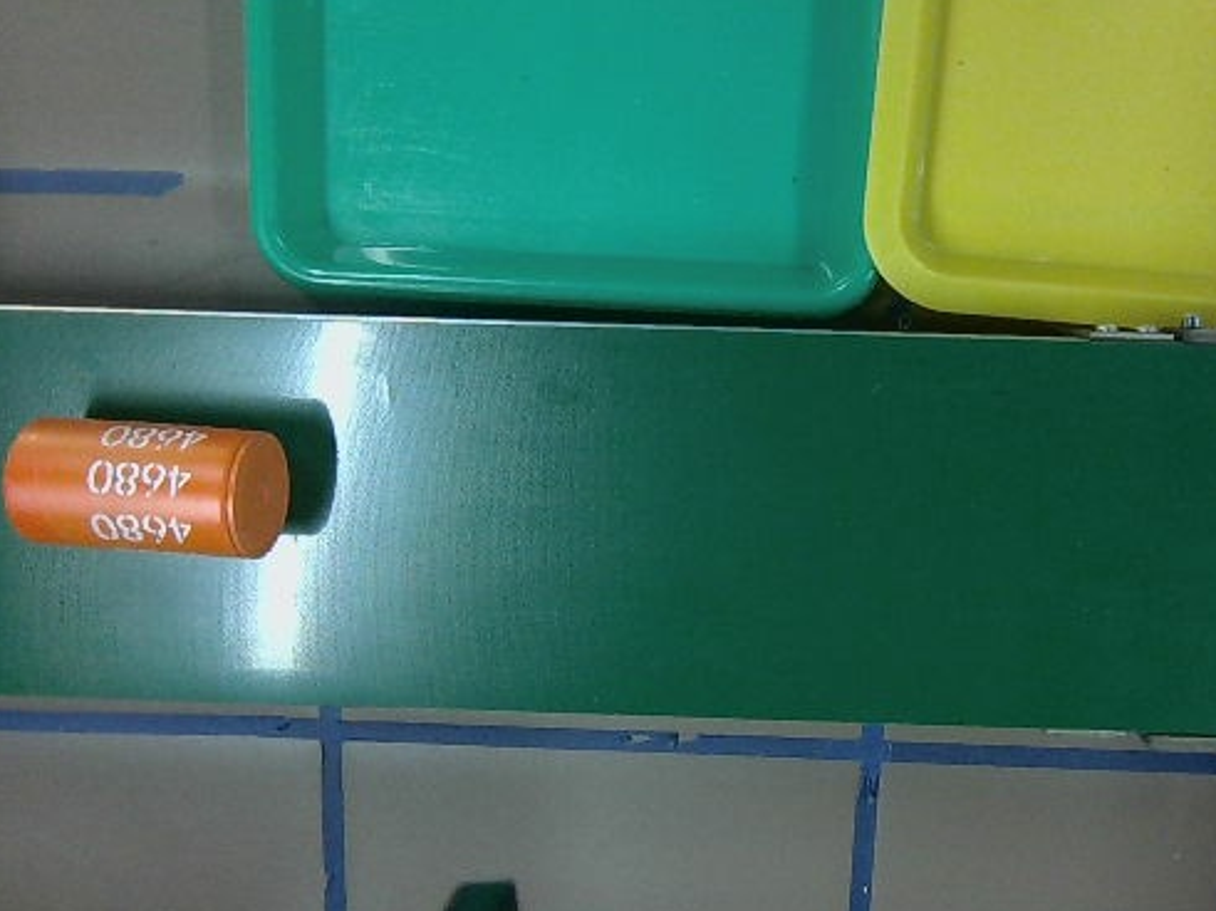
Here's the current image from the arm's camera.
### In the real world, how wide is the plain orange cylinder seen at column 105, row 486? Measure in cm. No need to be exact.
That'd be about 4 cm.

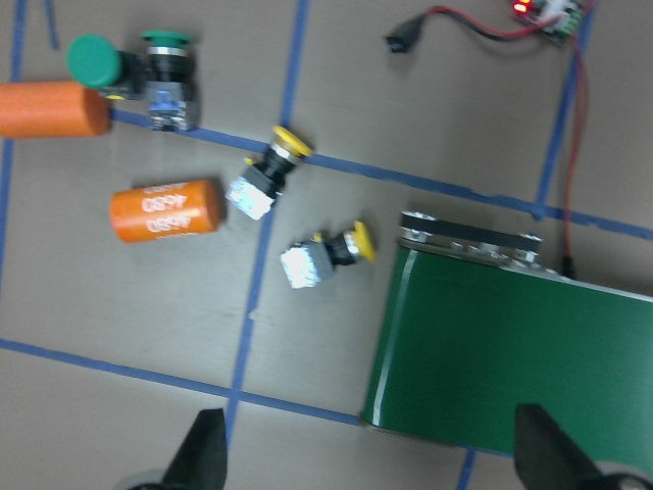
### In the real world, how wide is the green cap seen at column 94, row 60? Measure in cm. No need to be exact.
That'd be about 4 cm.

